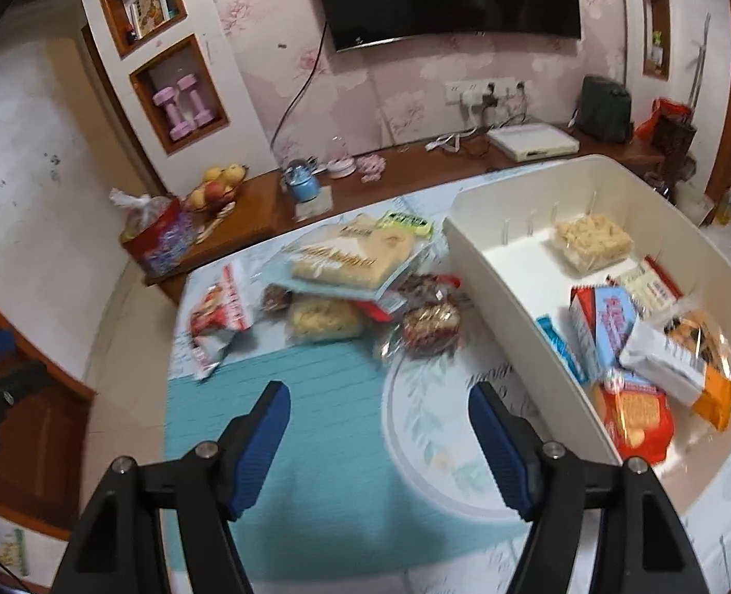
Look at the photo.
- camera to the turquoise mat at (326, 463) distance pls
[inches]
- It's roughly 9.3 in from the lens.
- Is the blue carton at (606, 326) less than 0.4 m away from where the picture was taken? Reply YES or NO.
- YES
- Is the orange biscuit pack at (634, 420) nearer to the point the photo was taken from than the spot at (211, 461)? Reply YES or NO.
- NO
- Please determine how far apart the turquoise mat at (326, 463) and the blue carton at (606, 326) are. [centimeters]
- Looks like 25.8 cm.
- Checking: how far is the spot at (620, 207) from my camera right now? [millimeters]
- Depth: 278 mm.
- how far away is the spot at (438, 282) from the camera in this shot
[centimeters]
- It's roughly 28.1 cm from the lens.
